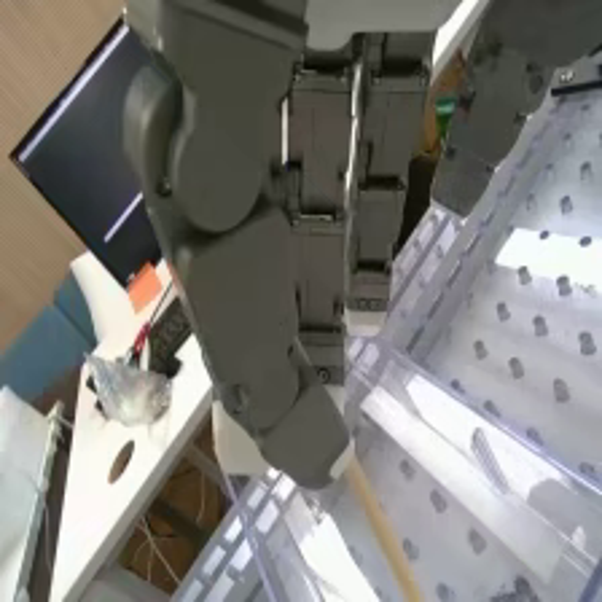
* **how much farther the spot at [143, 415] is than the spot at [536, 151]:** 19.6 cm
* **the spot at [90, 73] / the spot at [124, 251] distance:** 29.0 cm
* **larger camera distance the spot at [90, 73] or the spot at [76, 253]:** the spot at [76, 253]
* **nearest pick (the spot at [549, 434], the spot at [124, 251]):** the spot at [549, 434]
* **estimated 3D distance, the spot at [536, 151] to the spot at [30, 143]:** 91.7 cm
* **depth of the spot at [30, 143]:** 76.9 cm
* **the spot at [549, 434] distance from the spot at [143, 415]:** 54.8 cm
